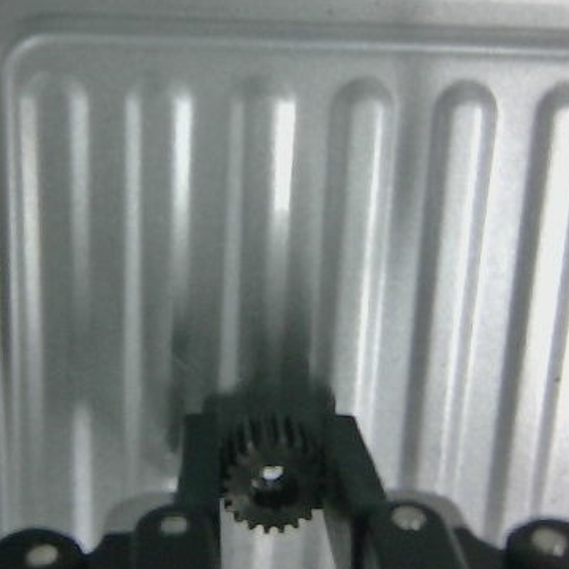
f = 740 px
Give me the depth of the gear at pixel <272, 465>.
143 mm
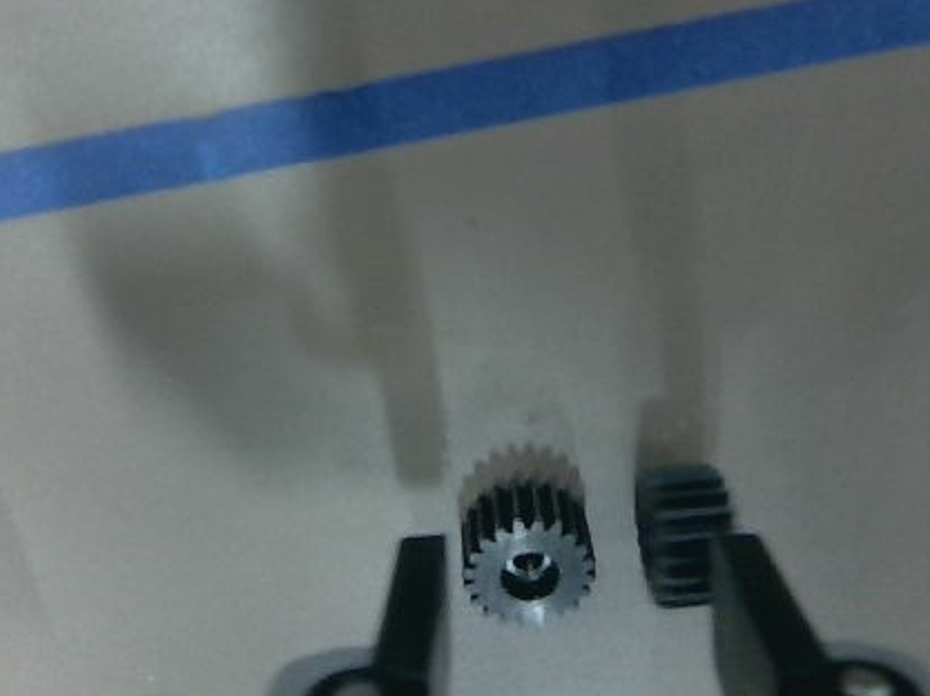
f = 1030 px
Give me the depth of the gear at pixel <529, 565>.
168 mm
